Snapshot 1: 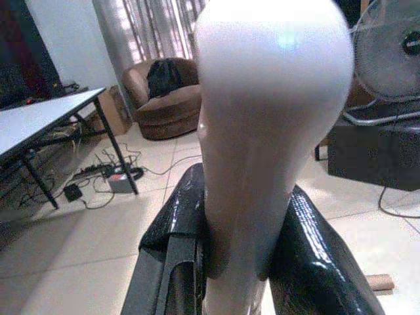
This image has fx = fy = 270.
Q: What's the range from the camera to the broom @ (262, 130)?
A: 59 mm
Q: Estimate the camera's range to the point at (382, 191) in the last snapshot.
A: 1163 mm
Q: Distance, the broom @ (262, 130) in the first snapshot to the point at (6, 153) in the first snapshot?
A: 875 mm
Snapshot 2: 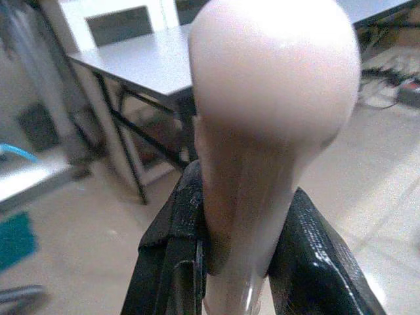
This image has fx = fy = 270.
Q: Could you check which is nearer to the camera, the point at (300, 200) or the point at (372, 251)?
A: the point at (300, 200)
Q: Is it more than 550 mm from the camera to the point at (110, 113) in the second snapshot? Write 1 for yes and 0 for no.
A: 1
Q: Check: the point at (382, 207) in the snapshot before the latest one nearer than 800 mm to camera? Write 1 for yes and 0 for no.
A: 0
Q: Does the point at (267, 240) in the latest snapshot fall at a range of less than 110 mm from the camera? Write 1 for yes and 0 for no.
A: 1
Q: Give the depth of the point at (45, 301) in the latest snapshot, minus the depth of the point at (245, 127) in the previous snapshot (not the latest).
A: 828 mm
